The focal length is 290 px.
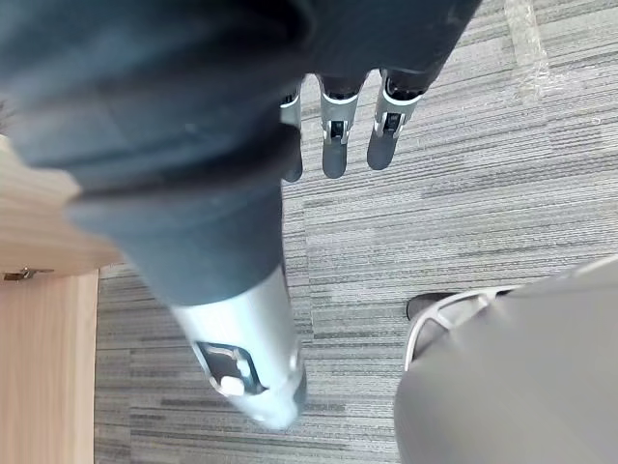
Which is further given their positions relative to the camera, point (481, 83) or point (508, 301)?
point (481, 83)

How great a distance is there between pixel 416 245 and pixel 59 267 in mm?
787

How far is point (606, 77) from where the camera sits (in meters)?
0.506

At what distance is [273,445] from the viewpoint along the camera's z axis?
0.601 meters

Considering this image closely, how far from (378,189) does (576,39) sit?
17.54 inches

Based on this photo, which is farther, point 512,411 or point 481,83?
point 481,83

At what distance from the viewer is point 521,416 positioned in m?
0.084

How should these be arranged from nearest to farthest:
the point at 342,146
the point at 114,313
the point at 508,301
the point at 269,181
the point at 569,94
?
the point at 269,181 → the point at 508,301 → the point at 342,146 → the point at 569,94 → the point at 114,313

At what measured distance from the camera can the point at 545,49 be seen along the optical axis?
54.2cm

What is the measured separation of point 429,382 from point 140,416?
2.677 feet

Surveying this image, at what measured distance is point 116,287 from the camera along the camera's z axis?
786mm

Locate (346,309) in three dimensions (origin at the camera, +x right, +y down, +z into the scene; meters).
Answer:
(0.093, 0.135, 0.595)

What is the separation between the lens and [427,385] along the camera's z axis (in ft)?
0.391

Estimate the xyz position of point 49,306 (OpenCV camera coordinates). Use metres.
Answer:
(-0.630, 0.161, 0.743)

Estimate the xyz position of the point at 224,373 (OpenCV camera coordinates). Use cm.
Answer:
(-1.6, 2.8, 6.2)

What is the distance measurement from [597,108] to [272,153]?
28.87 inches

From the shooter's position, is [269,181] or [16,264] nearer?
[269,181]

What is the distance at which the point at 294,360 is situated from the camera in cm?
6.8

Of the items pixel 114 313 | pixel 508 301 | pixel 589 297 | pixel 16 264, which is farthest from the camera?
pixel 114 313

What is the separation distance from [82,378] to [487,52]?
3.818ft

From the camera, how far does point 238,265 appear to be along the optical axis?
0.160 feet

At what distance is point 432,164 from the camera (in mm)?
579

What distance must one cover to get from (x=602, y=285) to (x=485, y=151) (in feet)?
1.757
